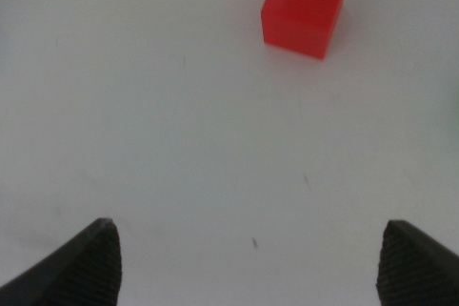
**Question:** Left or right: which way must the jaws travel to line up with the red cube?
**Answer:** Right

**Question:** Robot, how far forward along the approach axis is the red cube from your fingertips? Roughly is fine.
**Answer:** About 213 mm

